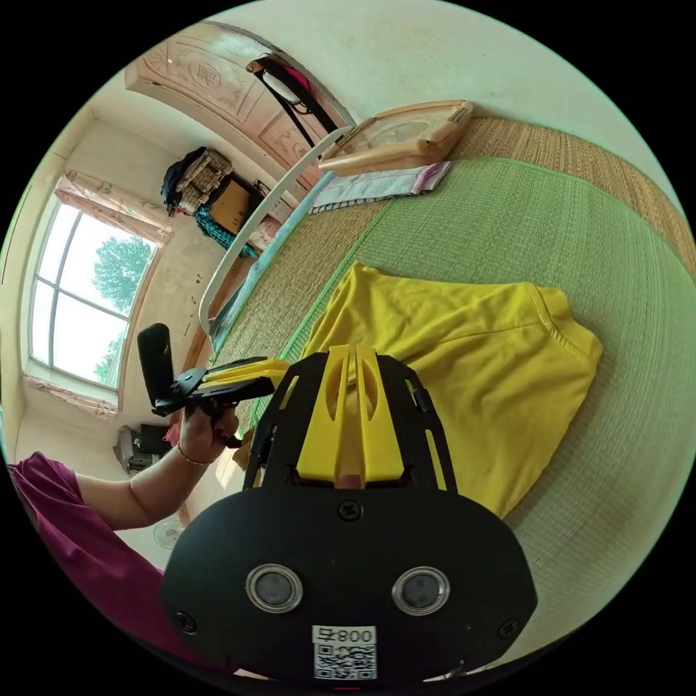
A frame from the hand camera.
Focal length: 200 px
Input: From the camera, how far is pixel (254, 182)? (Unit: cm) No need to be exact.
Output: 128
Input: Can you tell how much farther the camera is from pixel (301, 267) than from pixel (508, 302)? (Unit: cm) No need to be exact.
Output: 26
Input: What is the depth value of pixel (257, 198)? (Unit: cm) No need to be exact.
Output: 144
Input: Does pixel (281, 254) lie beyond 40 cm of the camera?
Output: Yes
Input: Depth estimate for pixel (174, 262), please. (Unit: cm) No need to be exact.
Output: 166
